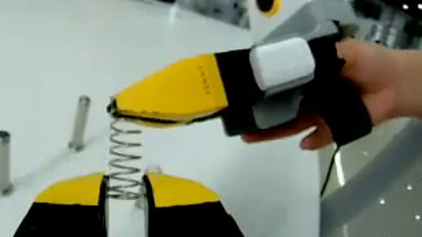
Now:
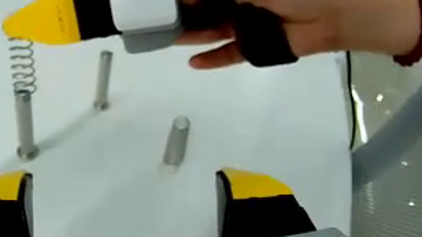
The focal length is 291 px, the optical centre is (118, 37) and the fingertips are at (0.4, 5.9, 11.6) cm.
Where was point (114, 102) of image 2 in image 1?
[88, 144]
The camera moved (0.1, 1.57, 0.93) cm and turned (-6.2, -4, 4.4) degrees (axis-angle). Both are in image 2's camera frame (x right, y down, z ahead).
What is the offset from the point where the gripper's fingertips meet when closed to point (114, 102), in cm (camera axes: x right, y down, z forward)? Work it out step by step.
Match in image 1: (88, 144)
Lens distortion: small
With the camera's turn undone = (88, 144) rotated by (6.2, 4, -4.4) degrees = (116, 110)
Parallax in y = 110 - 102 = 8 px, too small to triangulate
Depth ≈ 29.2 cm
Right of the camera = (x - centre x) × depth / focal length = (114 - 118) × 29.2 / 291 = -0.4 cm
Down from the camera = (y - centre y) × depth / focal length = (102 - 37) × 29.2 / 291 = 6.5 cm
Offset = (right, down, depth) - fingertips = (-0.4, 6.5, 29.2) - (0.4, 5.9, 11.6) = (-0.8, 0.6, 17.6) cm
Between the fingers? no
